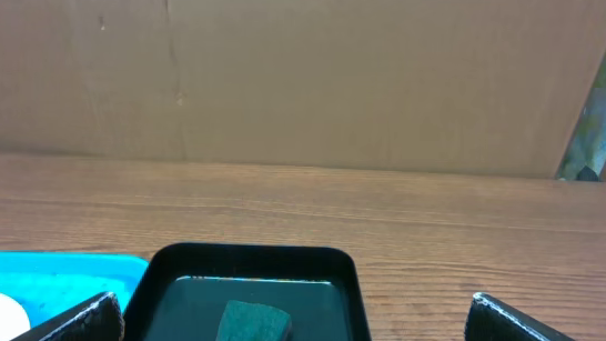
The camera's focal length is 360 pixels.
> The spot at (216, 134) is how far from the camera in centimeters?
roughly 60 cm
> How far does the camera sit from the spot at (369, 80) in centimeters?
roughly 56 cm
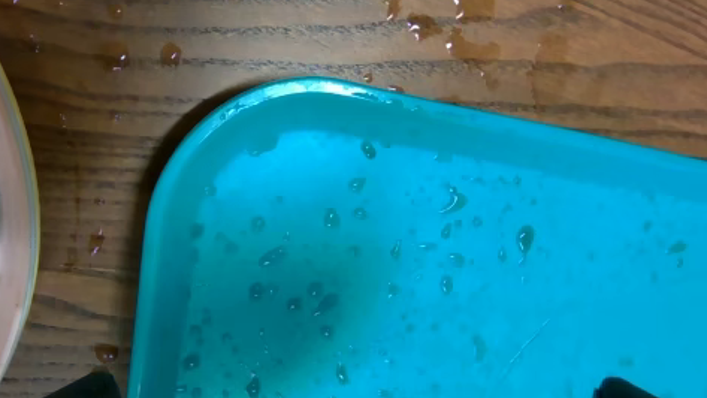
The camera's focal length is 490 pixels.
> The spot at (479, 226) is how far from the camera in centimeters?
roughly 18 cm
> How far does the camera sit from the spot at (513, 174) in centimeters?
roughly 18 cm
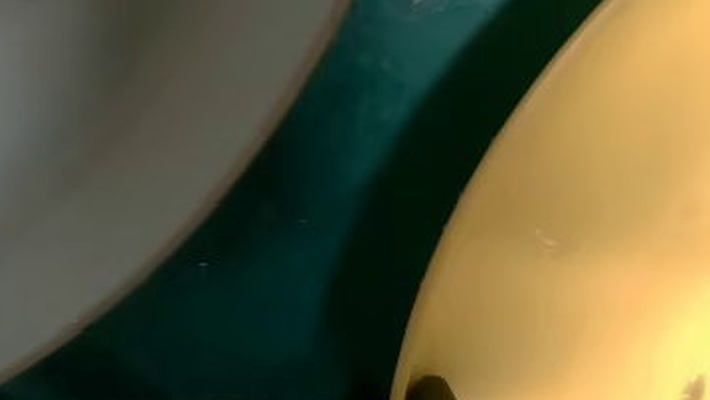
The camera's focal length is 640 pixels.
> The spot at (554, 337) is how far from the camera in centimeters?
roughly 10 cm
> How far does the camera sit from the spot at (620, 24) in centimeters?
roughly 9 cm
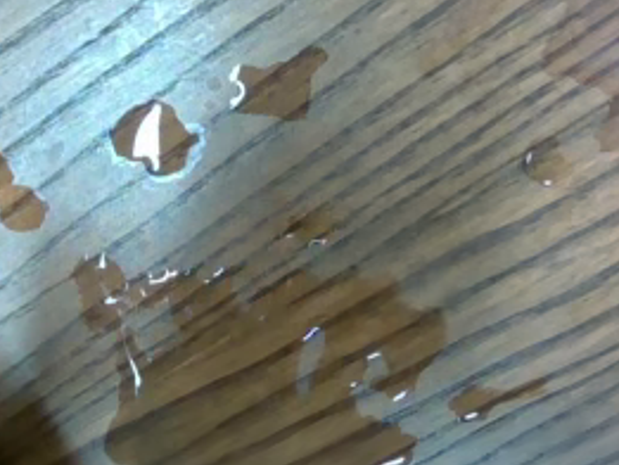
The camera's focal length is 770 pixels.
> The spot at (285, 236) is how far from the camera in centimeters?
roughly 17 cm
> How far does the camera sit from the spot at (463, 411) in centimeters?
roughly 18 cm
